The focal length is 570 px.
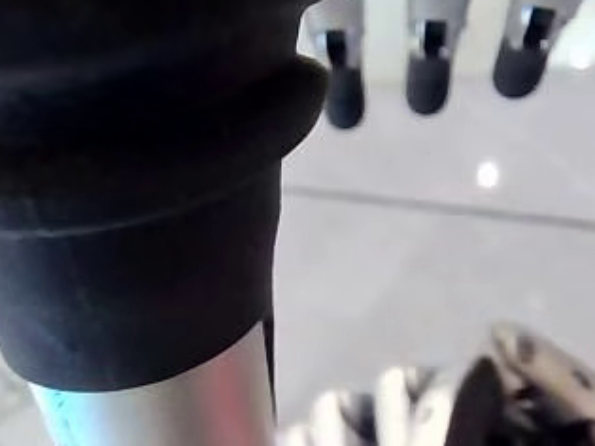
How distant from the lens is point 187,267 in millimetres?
77

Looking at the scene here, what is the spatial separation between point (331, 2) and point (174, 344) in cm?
10.6

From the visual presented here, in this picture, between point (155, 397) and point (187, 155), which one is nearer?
point (187, 155)

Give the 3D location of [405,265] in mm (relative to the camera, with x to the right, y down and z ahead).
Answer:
(176, 70, 941)

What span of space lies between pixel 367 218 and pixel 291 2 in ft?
2.861

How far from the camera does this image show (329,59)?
18.7 cm

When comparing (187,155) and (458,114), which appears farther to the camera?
(458,114)

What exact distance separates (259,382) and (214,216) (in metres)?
0.044

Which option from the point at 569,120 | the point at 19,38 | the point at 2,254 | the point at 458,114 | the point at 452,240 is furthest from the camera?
the point at 452,240

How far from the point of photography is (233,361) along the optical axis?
95mm

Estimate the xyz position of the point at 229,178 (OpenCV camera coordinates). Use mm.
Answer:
(-8, -5, 68)

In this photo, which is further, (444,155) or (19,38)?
(444,155)

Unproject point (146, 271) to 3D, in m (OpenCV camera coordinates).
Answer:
(-0.018, 0.006, 0.075)

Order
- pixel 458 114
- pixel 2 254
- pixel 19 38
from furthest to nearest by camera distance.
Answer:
1. pixel 458 114
2. pixel 2 254
3. pixel 19 38

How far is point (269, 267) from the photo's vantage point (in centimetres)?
9.6

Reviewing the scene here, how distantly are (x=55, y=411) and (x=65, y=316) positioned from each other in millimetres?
29

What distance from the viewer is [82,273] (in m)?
0.074

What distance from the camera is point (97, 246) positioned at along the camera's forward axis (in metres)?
0.071

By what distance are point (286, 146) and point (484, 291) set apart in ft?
2.765

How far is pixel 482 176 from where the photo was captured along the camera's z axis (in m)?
0.715

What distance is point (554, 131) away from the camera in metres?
0.590

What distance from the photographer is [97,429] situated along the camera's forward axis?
3.85 inches

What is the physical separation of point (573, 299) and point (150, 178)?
77.4cm
